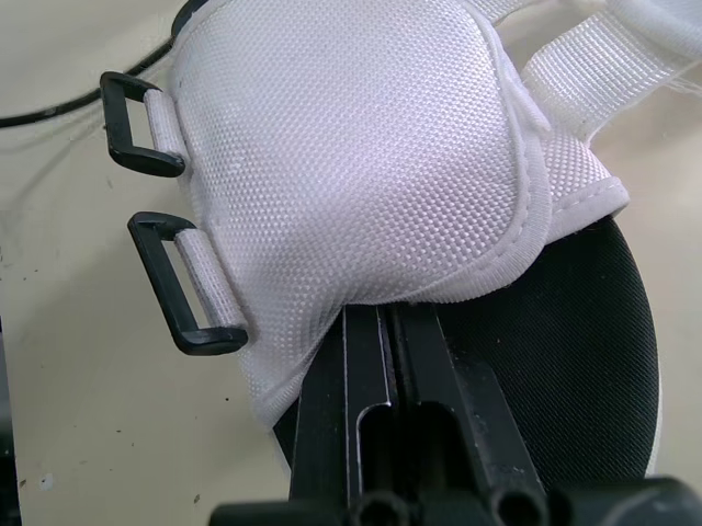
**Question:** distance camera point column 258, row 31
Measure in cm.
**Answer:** 10 cm

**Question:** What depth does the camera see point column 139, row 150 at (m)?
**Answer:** 0.10 m

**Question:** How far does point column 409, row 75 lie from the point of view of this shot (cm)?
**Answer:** 9 cm

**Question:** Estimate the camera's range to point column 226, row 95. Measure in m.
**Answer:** 0.10 m

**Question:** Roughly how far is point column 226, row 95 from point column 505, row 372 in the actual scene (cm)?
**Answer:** 9 cm

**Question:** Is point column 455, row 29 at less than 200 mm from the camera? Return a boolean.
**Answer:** true

